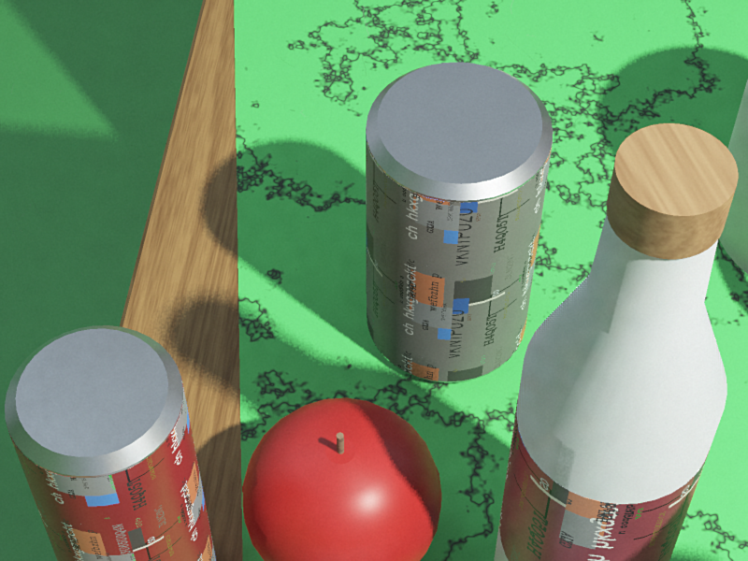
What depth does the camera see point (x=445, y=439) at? 58.4 centimetres
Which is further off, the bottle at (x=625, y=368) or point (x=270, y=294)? point (x=270, y=294)
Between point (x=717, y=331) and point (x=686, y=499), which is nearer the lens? point (x=686, y=499)
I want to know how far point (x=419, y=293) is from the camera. 55.1 centimetres
